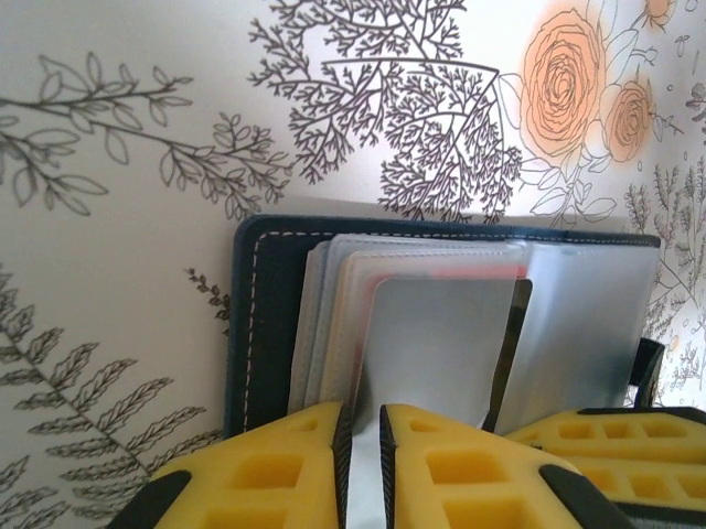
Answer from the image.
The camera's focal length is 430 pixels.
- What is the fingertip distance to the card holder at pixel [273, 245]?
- 4.4 cm
